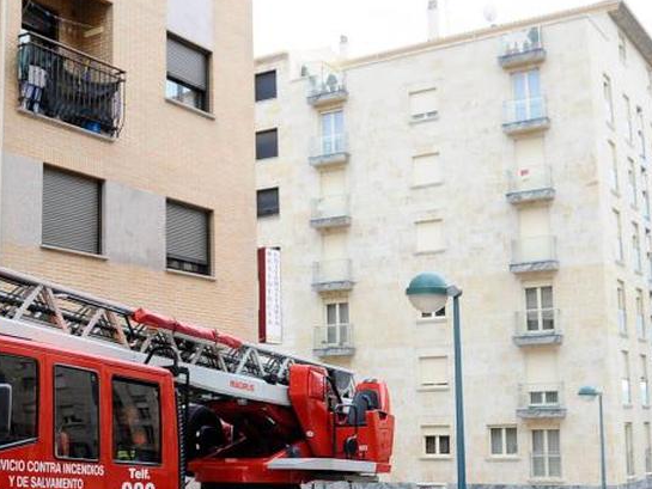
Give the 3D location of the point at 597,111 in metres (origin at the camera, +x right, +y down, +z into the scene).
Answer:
(10.95, -5.38, 45.85)

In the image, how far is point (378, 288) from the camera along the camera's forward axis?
159 ft

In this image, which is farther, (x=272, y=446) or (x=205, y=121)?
(x=205, y=121)

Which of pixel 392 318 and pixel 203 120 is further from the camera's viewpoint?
pixel 392 318

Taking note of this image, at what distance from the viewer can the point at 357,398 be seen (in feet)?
43.8

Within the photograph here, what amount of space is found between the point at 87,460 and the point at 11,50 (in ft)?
30.6

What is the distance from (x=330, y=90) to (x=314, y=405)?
39241 mm

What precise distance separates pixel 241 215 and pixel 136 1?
4.53 metres

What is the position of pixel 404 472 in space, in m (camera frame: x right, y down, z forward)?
(3.36, 9.85, 46.62)

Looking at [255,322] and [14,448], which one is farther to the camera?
[255,322]

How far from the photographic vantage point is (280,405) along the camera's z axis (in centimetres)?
1211

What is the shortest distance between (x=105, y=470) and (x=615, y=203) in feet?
135

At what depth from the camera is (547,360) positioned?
45.0 meters

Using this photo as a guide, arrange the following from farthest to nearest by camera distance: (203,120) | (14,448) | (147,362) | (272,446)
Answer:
(203,120), (272,446), (147,362), (14,448)

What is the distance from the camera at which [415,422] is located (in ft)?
153

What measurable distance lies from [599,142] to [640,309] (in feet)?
28.5

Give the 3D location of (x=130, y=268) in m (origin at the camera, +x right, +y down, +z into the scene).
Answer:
(-3.26, 0.40, 17.71)

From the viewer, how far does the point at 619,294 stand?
153 feet

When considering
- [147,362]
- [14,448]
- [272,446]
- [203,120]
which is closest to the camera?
[14,448]

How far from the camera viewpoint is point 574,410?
4368 cm

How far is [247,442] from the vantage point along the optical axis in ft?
39.3

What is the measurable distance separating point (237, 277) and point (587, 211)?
27.5m

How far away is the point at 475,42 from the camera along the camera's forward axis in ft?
158
